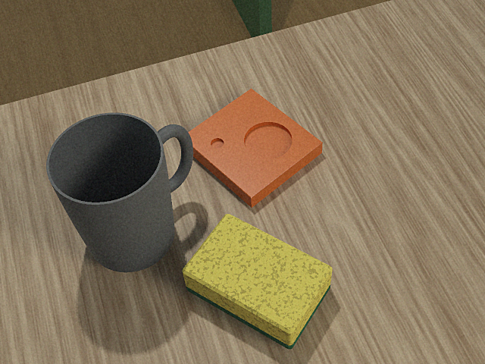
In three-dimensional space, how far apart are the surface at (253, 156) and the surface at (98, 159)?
about 132 mm
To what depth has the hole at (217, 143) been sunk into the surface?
about 3 mm
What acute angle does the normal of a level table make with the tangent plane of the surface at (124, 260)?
about 4 degrees
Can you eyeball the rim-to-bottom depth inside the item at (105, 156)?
about 97 mm
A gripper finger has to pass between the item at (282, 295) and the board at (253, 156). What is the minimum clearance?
about 30 mm
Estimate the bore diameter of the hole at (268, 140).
about 42 mm
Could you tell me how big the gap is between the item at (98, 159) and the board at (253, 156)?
about 28 mm
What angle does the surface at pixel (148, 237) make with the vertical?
about 4 degrees
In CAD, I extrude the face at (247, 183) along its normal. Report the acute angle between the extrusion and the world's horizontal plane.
about 90 degrees
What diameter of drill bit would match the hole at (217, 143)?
about 12 mm
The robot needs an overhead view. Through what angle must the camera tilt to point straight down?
about 36 degrees
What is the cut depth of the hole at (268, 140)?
about 4 mm
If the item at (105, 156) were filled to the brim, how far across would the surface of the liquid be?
about 79 mm
